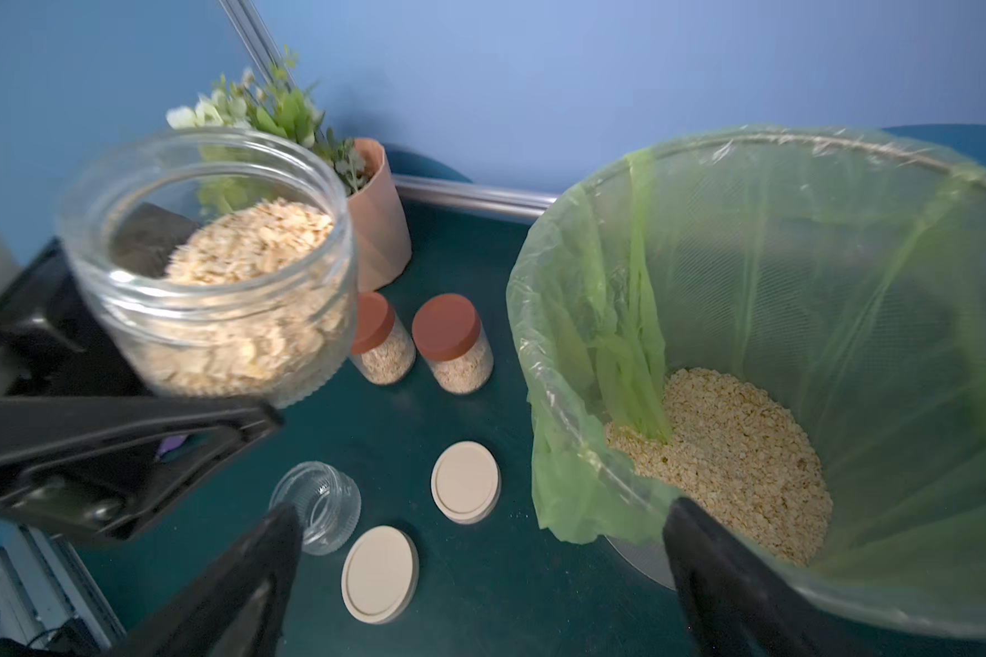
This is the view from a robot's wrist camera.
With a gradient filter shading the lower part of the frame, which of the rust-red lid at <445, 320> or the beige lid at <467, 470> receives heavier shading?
The beige lid.
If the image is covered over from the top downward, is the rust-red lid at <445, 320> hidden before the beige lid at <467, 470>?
Yes.
